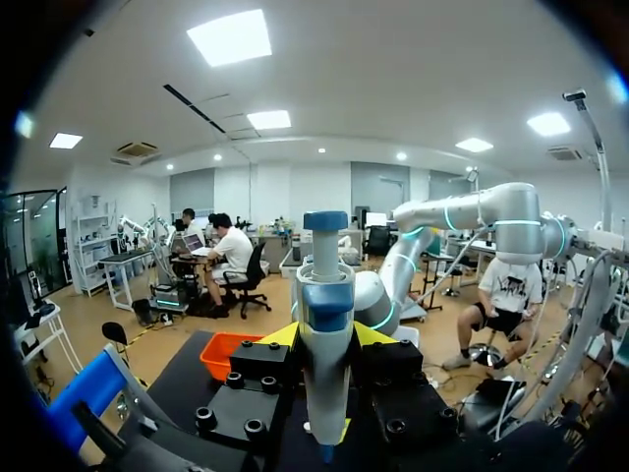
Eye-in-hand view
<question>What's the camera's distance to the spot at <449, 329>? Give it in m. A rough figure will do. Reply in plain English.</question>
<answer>The distance between the lens and the spot at <449, 329> is 1.91 m.</answer>
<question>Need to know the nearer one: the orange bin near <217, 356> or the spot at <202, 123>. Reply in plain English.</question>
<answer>Looking at the orange bin near <217, 356> and the spot at <202, 123>, what sits nearer the lens is the orange bin near <217, 356>.</answer>
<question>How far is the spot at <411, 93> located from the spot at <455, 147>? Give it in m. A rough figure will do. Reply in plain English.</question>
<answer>The spot at <411, 93> and the spot at <455, 147> are 2.36 m apart.</answer>
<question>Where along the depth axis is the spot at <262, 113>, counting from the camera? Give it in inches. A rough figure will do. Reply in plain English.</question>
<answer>The range from the camera to the spot at <262, 113> is 92 in.</answer>
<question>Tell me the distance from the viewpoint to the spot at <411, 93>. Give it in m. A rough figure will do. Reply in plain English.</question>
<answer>From the viewpoint of this photo, the spot at <411, 93> is 1.79 m away.</answer>
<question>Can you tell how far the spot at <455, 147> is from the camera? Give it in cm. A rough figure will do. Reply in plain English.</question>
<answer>In this image, the depth of the spot at <455, 147> is roughly 337 cm.</answer>
